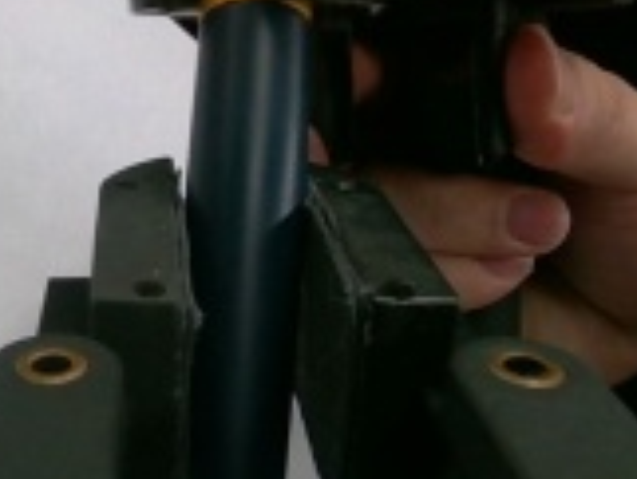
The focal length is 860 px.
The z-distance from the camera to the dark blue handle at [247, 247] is 9.1 centimeters.
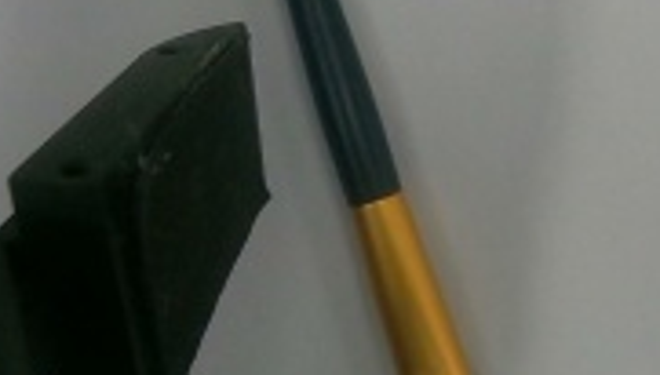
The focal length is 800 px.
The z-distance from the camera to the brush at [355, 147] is 17.6 centimeters.
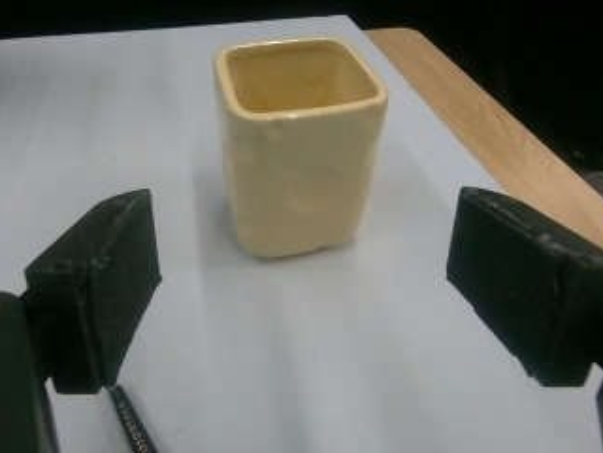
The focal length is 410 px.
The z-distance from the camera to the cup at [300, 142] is 20.0 centimeters.
